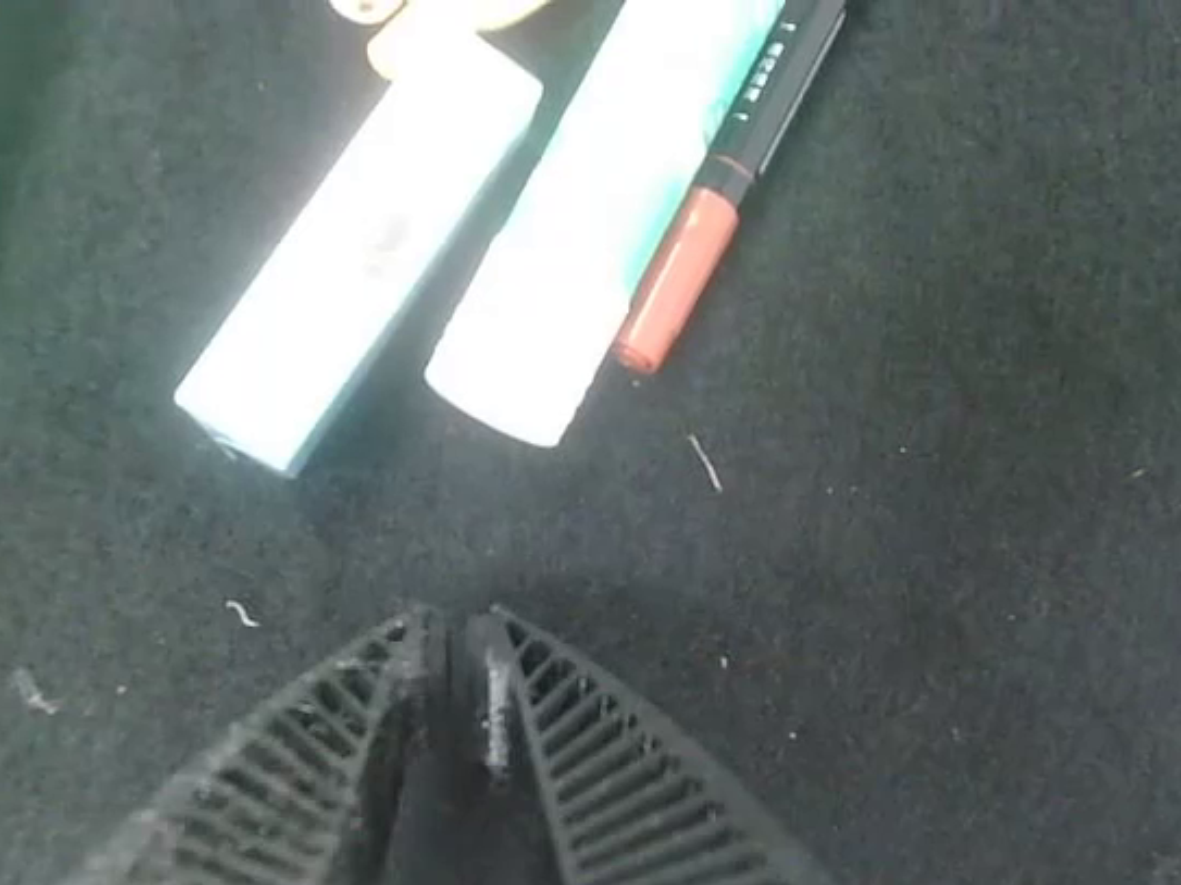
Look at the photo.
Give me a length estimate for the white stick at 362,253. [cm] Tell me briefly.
Roughly 6.3 cm at its longest.
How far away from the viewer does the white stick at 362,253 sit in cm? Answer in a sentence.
It's about 12.6 cm away.
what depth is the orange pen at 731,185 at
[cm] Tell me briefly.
14.4 cm or so.
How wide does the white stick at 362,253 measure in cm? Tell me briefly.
Best guess: 1.7 cm.
